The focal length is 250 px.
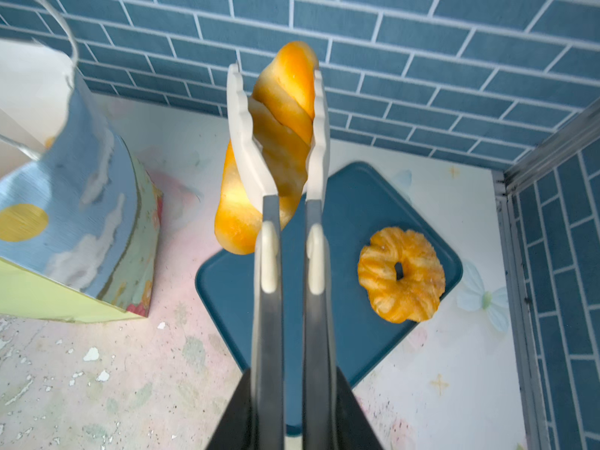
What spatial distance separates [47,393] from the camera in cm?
32.5

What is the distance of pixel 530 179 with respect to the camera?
1.731 ft

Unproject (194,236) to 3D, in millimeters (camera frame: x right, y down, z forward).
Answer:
(-184, 20, 433)

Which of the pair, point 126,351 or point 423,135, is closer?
point 126,351

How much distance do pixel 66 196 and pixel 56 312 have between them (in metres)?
0.17

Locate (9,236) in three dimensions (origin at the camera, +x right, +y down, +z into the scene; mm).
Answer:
(-208, 7, 172)

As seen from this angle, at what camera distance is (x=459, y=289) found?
1.426 ft

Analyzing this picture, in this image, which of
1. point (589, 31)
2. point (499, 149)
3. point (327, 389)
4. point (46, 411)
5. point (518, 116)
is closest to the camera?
point (327, 389)

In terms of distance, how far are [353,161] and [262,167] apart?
448 mm

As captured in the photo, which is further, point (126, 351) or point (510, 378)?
point (510, 378)

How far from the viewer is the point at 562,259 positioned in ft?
1.46

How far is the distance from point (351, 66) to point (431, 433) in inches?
20.74

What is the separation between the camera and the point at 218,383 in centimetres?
34.7

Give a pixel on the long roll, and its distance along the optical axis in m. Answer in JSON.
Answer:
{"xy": [285, 116], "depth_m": 0.146}

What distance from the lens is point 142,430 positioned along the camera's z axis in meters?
0.32

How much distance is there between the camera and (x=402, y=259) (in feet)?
1.37

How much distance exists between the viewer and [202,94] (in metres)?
0.52

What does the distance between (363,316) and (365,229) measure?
5.59 inches
